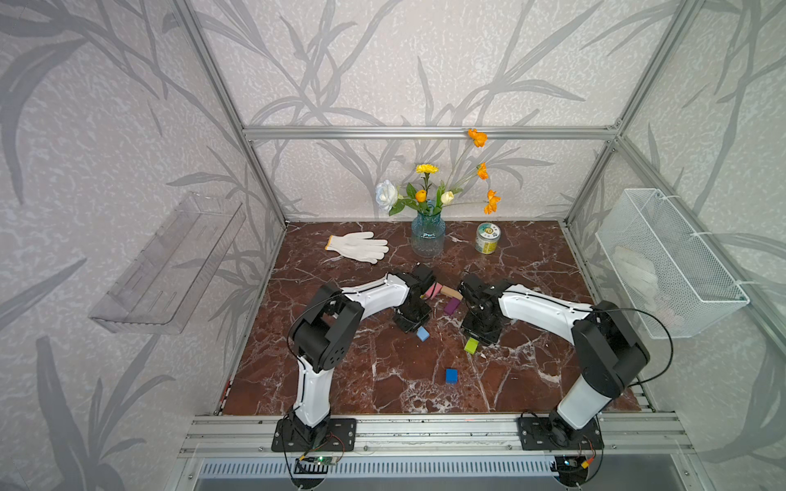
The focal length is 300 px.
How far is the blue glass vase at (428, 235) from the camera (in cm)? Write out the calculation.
Real size ≈ 11.4 cm
Edges: (412, 235), (444, 235)
Apparent size = 444 - 412 = 32 px
Depth = focal length · real size / apparent size = 300 · 11.4 / 32 = 106.9 cm
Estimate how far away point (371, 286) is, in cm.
61.1
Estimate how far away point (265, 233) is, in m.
1.152
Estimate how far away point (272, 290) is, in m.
1.027
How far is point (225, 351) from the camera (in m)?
0.909
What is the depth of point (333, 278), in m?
1.059
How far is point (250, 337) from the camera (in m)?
0.921
